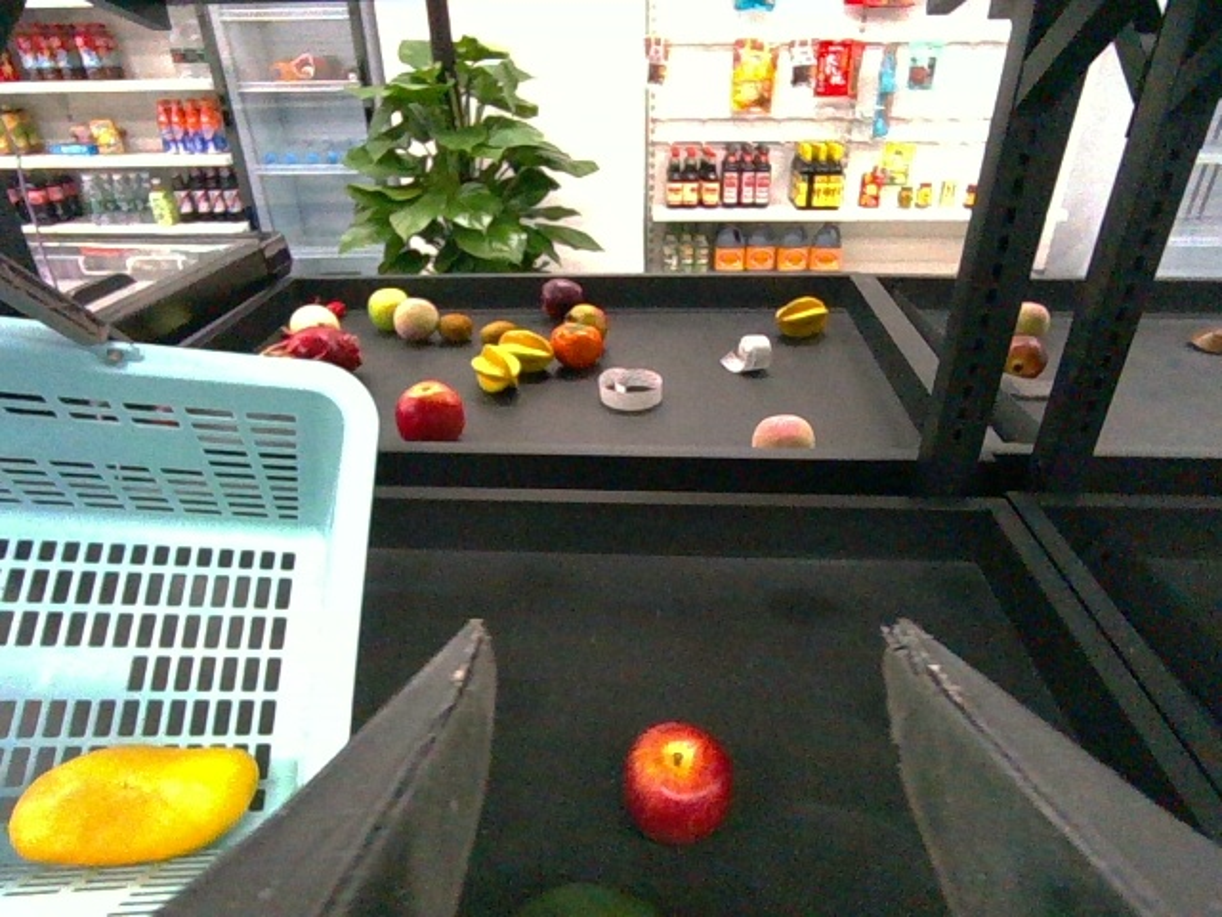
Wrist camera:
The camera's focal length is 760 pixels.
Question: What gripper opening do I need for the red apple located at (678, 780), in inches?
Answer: I'd put it at 3.0 inches.

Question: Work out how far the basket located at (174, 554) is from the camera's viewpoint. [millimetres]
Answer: The camera is 502 millimetres from the basket located at (174, 554).

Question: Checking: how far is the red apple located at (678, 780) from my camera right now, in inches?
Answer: About 20.8 inches from the camera.

